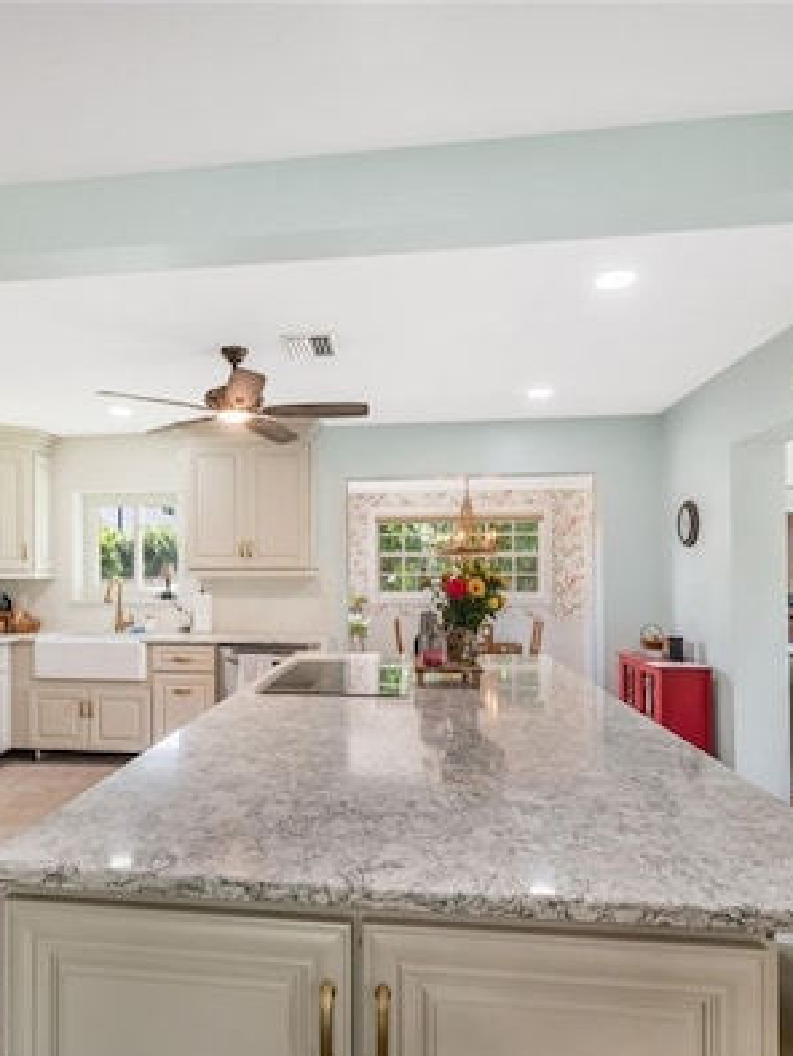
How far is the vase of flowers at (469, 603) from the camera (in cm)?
263.3
